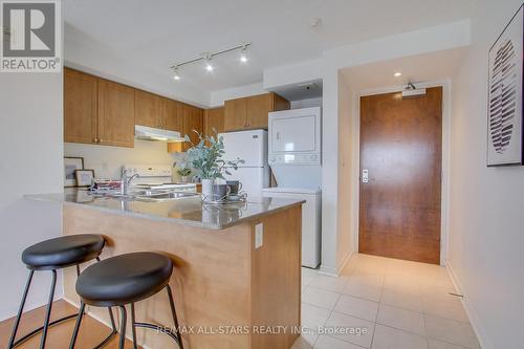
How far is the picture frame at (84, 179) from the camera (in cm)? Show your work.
Edges: (75, 177), (94, 177)
Physical size: about 24.0 cm
Size in pixels = 94 - 75 = 19 px
Focal length: about 240 px
Depth = focal length * physical size / size in pixels = 240 * 24.0 / 19 = 303.2 cm
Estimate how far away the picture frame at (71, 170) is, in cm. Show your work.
Edges: (73, 156), (73, 186)
Physical size: about 36.7 cm
Size in pixels = 186 - 156 = 30 px
Depth = focal length * physical size / size in pixels = 240 * 36.7 / 30 = 293.6 cm
